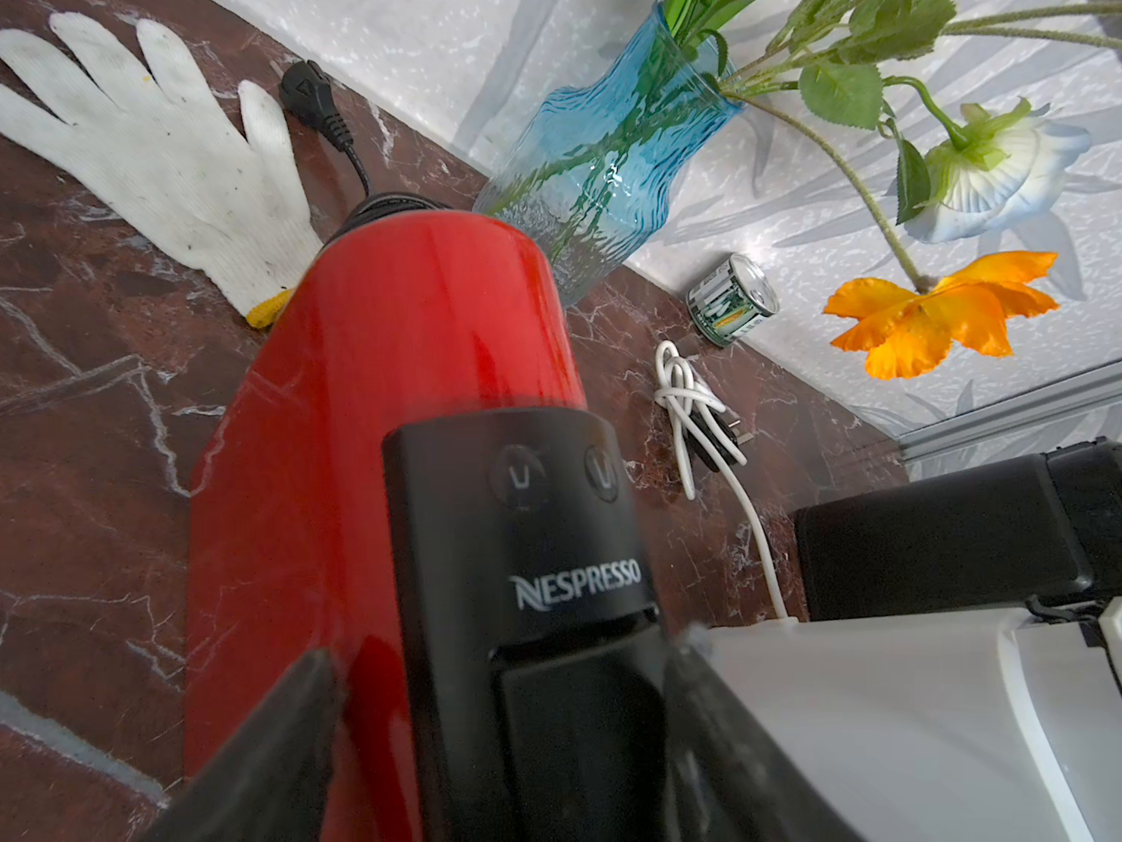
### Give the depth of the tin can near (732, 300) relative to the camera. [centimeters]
53.9 centimeters

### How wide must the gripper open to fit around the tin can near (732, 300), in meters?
0.087 meters

